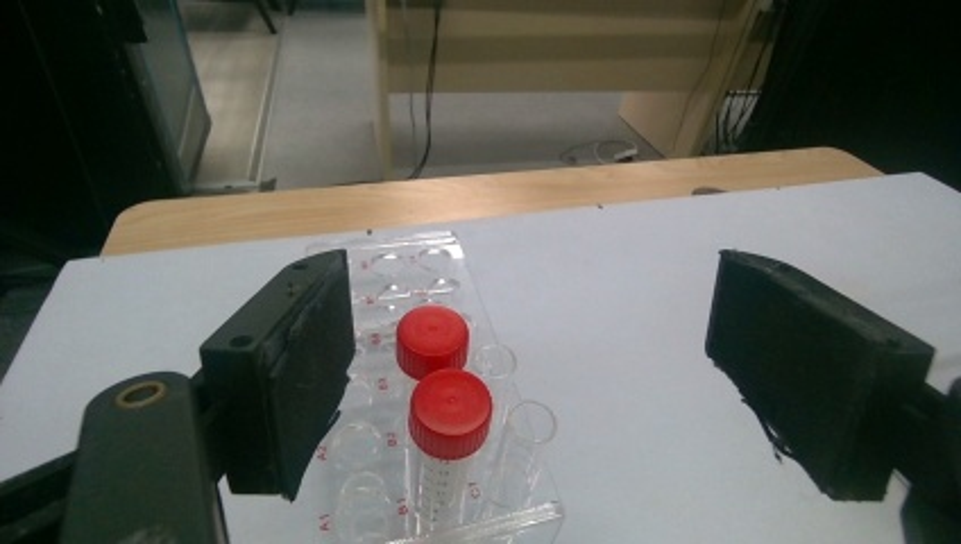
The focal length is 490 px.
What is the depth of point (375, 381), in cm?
19.3
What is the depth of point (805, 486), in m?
0.247
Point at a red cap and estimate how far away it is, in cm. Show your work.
Location: (452, 404)
Edges: (449, 370), (449, 459)
Apparent size = 459 - 370 = 89 px
Physical size: about 2.2 cm
Depth = focal length * physical size / apparent size = 490 * 2.2 / 89 = 12.1 cm
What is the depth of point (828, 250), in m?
0.408
